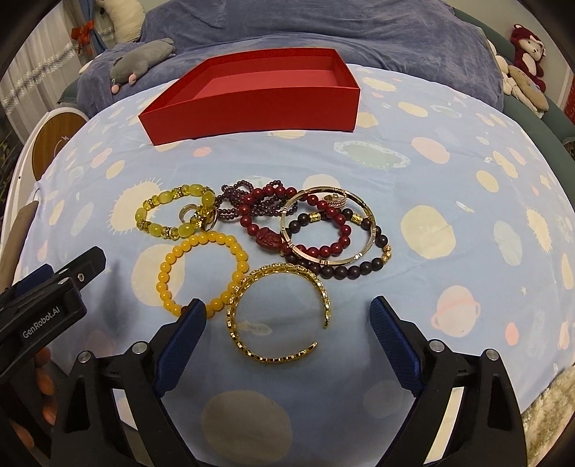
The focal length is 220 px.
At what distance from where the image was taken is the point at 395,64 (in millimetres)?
584

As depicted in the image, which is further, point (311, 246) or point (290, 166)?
point (290, 166)

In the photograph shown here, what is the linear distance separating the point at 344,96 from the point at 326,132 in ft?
0.147

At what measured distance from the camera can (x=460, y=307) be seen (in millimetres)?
111

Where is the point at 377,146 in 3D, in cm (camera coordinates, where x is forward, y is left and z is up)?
(19.1, -8.7, 9.3)

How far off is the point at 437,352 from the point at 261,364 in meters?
0.088

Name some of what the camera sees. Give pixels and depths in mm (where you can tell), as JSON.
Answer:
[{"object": "dark bead bracelet", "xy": [352, 270]}, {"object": "thin gold bangle", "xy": [331, 223]}, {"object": "blue-grey blanket", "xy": [323, 28]}, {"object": "orange bead bracelet", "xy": [201, 269]}, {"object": "red open box", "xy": [251, 96], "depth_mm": 174}, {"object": "blue planet-print cloth", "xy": [449, 187], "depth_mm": 163}]

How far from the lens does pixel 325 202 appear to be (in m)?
0.145

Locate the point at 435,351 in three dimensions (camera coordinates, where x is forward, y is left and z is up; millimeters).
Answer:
(63, -55, -41)

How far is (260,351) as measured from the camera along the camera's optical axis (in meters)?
0.112

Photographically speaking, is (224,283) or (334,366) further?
(224,283)

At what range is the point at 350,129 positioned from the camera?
0.201m

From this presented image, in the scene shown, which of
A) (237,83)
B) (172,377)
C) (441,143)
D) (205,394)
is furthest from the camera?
(237,83)

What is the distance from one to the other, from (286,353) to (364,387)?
0.159ft

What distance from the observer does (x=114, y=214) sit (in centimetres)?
17.2

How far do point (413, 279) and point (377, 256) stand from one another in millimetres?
29

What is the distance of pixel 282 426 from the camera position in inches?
3.50

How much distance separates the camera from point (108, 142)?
0.863ft
